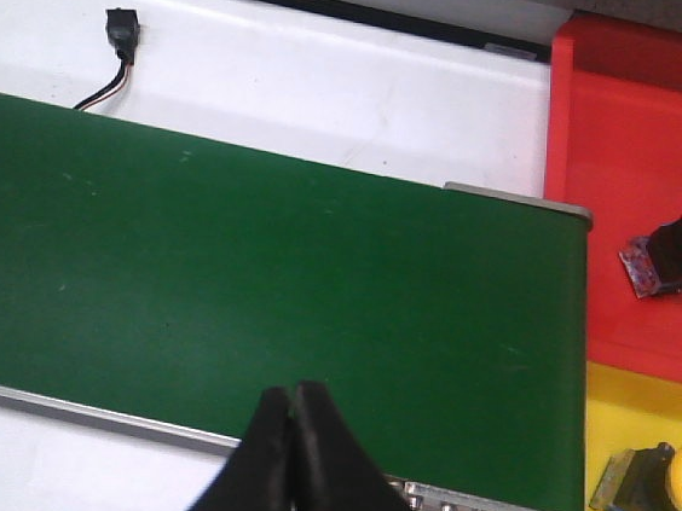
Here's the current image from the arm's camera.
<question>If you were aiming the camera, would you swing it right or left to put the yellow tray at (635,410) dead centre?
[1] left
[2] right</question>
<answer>2</answer>
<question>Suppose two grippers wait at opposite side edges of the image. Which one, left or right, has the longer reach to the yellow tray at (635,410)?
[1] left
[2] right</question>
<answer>1</answer>
